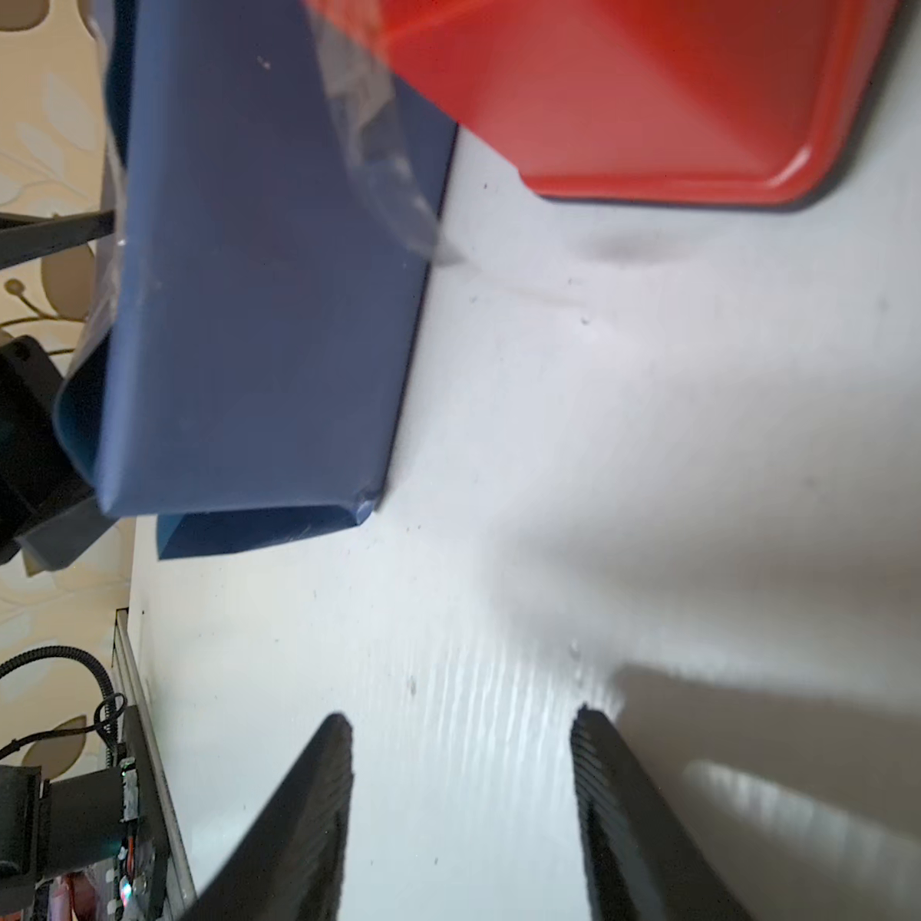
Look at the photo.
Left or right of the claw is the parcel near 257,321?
left
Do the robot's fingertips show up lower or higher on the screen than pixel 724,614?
lower
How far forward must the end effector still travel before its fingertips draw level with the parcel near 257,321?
2.5 inches
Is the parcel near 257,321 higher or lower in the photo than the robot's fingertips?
higher
